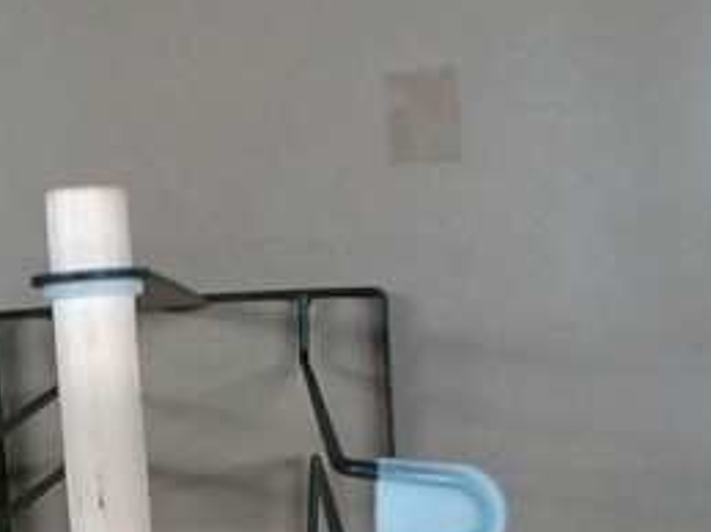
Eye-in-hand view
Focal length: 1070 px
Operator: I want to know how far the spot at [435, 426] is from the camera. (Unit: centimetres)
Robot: approx. 34.7 cm
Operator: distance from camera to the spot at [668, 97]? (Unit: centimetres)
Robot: approx. 35.8 cm
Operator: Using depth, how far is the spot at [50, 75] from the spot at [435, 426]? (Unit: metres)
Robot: approx. 0.169 m
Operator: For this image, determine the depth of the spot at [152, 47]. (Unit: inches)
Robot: approx. 13.7 in
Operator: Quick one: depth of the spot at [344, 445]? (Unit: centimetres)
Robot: approx. 34.6 cm
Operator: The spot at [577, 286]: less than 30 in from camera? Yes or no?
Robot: yes
